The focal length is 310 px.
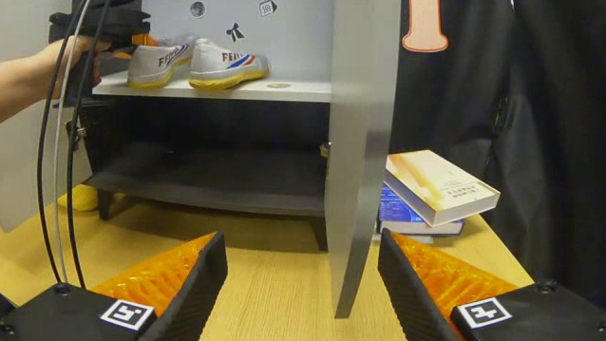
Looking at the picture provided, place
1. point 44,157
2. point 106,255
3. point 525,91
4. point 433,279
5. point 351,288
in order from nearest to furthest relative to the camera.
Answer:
point 433,279 → point 351,288 → point 44,157 → point 106,255 → point 525,91

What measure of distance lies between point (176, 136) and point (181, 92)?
0.335 metres

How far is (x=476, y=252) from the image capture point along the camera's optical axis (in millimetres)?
517

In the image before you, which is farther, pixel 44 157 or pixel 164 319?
pixel 44 157

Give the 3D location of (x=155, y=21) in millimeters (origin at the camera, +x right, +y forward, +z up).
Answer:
(-363, 586, 387)

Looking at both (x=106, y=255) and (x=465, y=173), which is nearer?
(x=106, y=255)

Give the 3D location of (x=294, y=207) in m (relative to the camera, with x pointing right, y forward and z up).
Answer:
(-0.012, 0.460, -0.064)

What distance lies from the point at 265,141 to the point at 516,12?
2.978ft

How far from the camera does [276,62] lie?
2.096 feet

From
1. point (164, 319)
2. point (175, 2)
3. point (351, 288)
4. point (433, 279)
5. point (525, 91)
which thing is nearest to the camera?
point (164, 319)

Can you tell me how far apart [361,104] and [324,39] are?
0.514m

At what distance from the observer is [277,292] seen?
0.435 m

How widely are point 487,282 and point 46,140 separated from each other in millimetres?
563

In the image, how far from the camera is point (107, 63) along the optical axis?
0.512 m

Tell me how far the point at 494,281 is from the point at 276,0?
0.678 meters

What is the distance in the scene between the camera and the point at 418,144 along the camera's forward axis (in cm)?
99.6

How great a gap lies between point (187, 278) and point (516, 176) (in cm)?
101.1

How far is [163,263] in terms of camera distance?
11.9cm

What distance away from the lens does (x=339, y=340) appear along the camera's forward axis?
348mm

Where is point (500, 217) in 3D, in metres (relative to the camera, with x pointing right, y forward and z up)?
(0.647, 0.859, -0.212)

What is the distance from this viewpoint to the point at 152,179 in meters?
0.501

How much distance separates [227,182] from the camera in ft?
1.701

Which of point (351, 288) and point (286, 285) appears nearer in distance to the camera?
point (351, 288)
